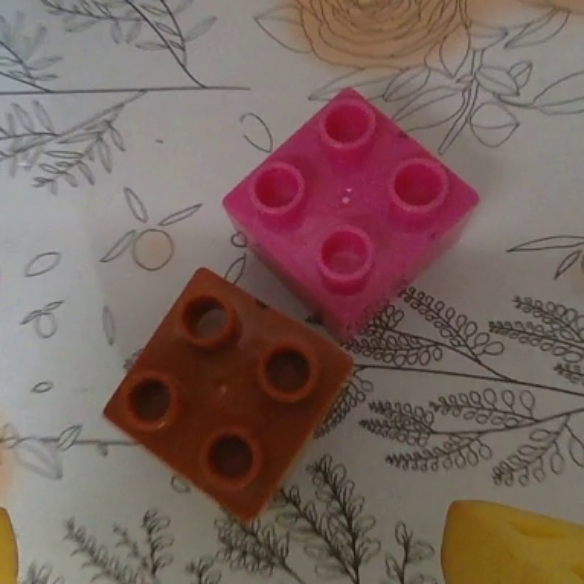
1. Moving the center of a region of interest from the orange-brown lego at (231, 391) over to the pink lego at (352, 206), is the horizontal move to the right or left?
Right
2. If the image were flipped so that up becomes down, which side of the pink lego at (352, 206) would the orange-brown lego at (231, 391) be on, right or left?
Left
